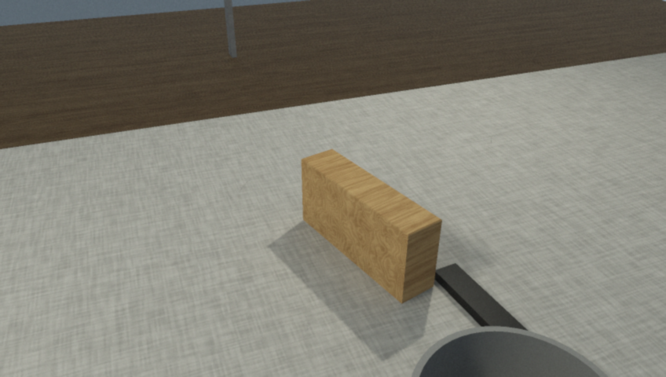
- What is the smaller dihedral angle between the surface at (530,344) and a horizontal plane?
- 90°
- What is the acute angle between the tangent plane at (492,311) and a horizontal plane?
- 0°
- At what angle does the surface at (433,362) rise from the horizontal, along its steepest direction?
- 89°
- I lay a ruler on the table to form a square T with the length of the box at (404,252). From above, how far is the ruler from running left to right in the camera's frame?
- 36°
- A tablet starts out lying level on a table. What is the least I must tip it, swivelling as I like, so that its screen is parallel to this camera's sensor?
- 58°
